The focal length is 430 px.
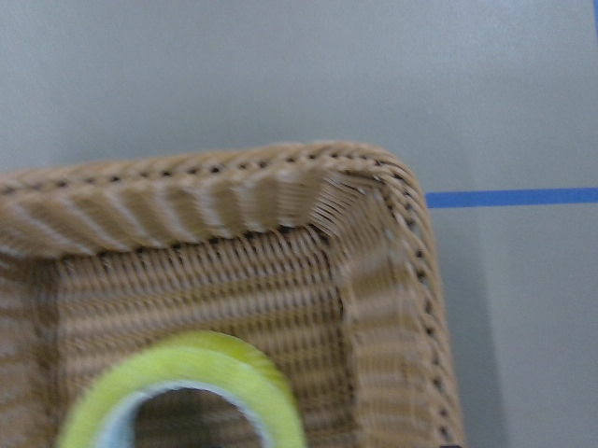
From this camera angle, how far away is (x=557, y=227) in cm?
30.3

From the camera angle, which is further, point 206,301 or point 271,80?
point 271,80

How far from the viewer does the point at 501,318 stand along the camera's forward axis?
293 millimetres

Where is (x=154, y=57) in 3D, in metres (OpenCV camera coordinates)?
(-0.106, -0.124, 0.318)

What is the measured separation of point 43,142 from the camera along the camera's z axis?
30.8cm

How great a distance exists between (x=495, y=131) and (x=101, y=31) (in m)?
0.299

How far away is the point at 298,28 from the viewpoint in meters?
0.323

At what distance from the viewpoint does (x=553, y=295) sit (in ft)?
0.972

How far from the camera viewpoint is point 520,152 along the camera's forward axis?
1.021 ft

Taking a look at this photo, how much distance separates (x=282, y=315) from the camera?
275 mm

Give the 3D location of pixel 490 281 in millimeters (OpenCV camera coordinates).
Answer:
(131, 38, 297)

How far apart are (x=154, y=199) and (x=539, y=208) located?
0.844 ft

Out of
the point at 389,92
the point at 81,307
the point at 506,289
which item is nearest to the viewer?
the point at 81,307

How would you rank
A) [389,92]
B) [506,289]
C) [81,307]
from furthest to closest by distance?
[389,92], [506,289], [81,307]

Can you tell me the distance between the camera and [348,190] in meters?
0.246

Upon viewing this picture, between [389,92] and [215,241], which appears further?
[389,92]

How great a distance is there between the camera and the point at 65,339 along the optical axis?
0.885 ft

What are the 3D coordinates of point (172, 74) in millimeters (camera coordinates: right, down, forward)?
(-92, -111, 316)

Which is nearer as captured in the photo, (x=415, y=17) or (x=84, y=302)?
(x=84, y=302)

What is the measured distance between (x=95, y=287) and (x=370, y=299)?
0.172m

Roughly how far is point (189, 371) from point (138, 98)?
7.85 inches

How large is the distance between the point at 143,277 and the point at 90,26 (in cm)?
19.5

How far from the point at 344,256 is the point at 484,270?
0.102m
